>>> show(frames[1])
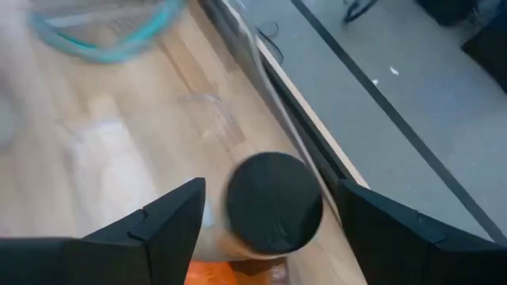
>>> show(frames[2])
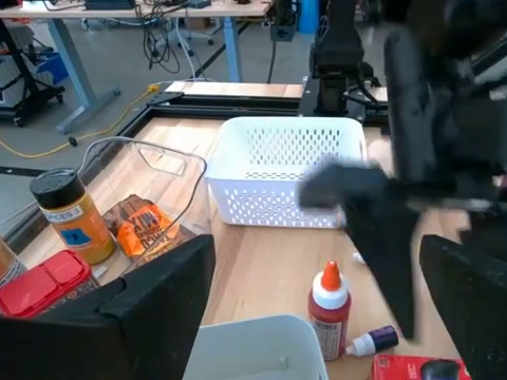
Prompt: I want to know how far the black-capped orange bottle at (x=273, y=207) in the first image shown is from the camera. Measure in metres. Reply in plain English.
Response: It's about 0.108 metres away.

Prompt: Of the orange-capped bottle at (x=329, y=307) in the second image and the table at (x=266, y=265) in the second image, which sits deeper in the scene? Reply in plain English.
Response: The more distant is the table.

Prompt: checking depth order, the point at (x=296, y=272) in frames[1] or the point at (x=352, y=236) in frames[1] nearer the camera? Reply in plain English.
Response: Should be the point at (x=352, y=236) in frames[1].

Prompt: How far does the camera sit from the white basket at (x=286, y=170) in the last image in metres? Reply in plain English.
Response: It's 0.538 metres away.

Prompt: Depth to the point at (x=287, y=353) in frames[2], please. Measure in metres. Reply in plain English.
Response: The camera is 0.284 metres from the point at (x=287, y=353) in frames[2].

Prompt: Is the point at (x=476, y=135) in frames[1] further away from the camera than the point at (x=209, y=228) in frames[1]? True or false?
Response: true

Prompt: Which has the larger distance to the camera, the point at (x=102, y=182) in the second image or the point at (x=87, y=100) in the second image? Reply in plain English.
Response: I think the point at (x=87, y=100) in the second image.

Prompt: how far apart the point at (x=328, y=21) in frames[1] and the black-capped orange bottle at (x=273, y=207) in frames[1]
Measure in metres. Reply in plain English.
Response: Around 1.806 metres, point to point.

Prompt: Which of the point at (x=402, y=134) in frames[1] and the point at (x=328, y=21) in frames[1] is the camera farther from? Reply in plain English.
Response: My answer is the point at (x=328, y=21) in frames[1].

